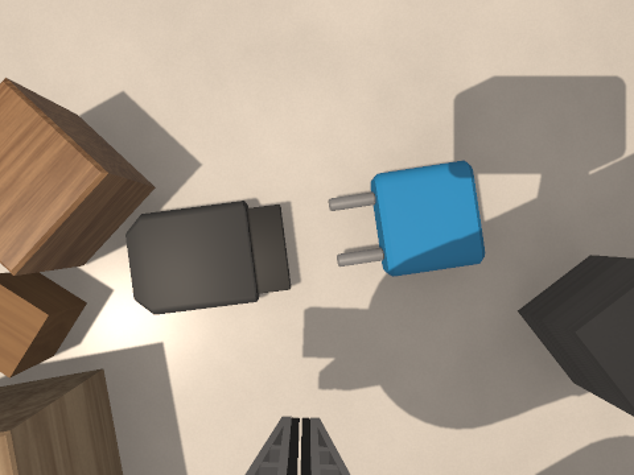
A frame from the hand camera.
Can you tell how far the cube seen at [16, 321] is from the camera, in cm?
12.6 cm

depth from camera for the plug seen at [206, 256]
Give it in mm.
140 mm

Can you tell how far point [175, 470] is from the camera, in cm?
15.0 cm

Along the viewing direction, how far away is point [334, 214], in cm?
15.1 cm

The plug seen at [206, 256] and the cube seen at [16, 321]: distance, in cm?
6.0 cm

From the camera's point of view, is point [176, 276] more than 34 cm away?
No

